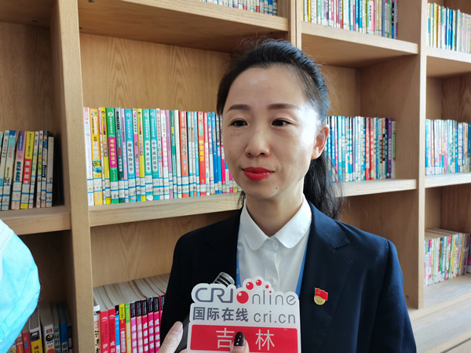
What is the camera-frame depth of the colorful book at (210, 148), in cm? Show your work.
Edge pixels: (209, 112), (212, 194)
Real size across the line of sight ≈ 25.4 cm
Size in the image = √((212 − 209)² + (194 − 112)²) = 82 px
Focal length ≈ 350 px
Distance from the camera = focal length × real size / size in the image = 350 × 25.4 / 82 = 108.4 cm
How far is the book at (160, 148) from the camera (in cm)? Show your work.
Edge pixels: (158, 108), (161, 199)
Real size across the line of sight ≈ 26.1 cm
Size in the image = √((161 − 158)² + (199 − 108)²) = 91 px
Distance from the camera = focal length × real size / size in the image = 350 × 26.1 / 91 = 100.4 cm
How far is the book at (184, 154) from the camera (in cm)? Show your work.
Edge pixels: (182, 110), (185, 197)
Real size across the line of sight ≈ 25.6 cm
Size in the image = √((185 − 182)² + (197 − 110)²) = 87 px
Distance from the camera = focal length × real size / size in the image = 350 × 25.6 / 87 = 103.0 cm
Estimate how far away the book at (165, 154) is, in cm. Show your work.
Edge pixels: (163, 109), (167, 199)
Real size across the line of sight ≈ 25.9 cm
Size in the image = √((167 − 163)² + (199 − 109)²) = 90 px
Distance from the camera = focal length × real size / size in the image = 350 × 25.9 / 90 = 100.7 cm
